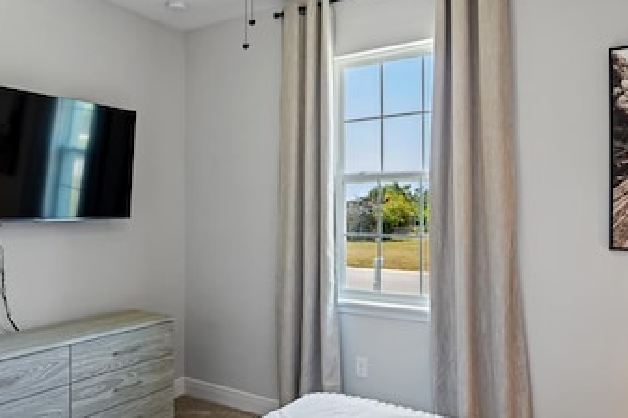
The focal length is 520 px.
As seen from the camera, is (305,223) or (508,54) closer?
(508,54)

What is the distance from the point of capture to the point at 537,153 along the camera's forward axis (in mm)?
2626

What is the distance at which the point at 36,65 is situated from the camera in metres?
3.03

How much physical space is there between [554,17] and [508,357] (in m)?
1.71

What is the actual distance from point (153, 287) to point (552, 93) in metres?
2.82

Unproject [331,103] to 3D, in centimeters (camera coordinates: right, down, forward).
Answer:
(11, -65, 324)

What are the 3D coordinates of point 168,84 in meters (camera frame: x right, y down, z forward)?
(-1.07, -0.91, 3.84)

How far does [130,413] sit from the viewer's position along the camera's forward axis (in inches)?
114

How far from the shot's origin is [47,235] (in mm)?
3056

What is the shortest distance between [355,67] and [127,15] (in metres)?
1.61

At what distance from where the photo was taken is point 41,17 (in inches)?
120

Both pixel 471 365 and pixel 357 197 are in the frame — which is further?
pixel 357 197

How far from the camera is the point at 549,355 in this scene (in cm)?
257

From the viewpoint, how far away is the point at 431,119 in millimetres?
2882

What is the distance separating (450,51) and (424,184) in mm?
762

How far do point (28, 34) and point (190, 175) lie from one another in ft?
4.54

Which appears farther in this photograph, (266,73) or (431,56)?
(266,73)

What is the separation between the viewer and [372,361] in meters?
3.13

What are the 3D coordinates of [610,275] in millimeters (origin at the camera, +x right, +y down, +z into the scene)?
(1401, 318, 2447)

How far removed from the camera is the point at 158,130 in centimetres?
376

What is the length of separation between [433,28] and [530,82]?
24.6 inches
